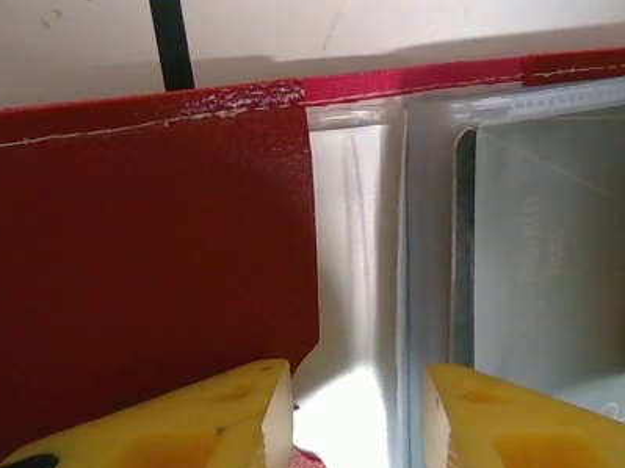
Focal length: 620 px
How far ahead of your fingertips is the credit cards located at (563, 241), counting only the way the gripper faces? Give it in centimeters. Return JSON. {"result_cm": 2.3}
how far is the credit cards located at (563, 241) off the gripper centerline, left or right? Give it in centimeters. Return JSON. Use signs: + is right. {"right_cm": 3.6}
